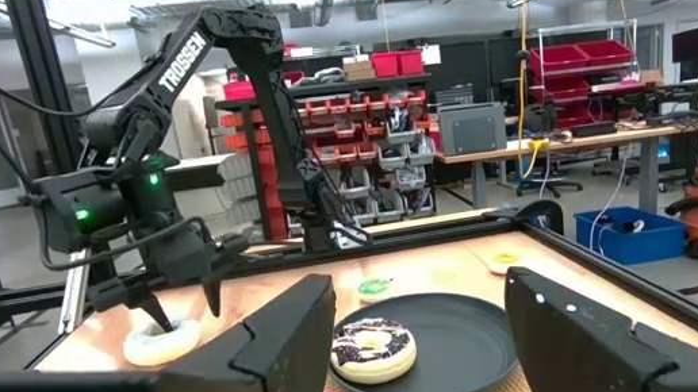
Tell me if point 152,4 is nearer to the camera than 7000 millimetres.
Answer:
yep
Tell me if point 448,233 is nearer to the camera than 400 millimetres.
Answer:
nope
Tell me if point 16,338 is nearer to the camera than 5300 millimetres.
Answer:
yep
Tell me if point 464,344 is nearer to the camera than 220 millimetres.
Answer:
nope
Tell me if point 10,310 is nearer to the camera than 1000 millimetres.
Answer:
yep
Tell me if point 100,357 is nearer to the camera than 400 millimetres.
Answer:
nope
